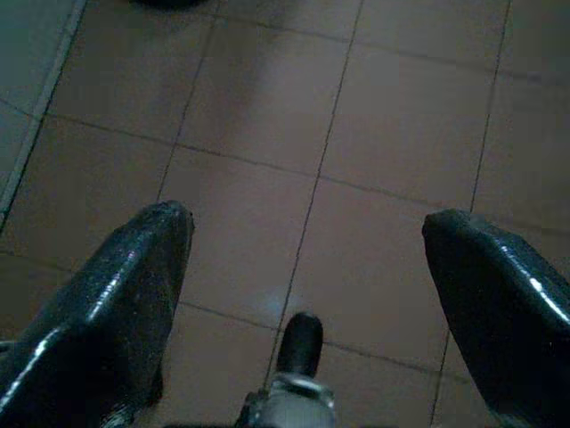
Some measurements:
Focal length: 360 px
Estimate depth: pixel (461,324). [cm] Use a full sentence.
In camera coordinates, pixel (461,324) has a depth of 8.2cm.
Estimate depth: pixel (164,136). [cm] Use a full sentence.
In camera coordinates, pixel (164,136) has a depth of 74.6cm.
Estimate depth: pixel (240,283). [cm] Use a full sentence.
In camera coordinates, pixel (240,283) has a depth of 68.4cm.
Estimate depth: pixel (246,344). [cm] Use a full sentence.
In camera coordinates, pixel (246,344) has a depth of 66.2cm.
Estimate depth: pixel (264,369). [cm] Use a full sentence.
In camera coordinates, pixel (264,369) has a depth of 65.1cm.
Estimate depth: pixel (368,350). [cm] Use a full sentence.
In camera coordinates, pixel (368,350) has a depth of 64.8cm.
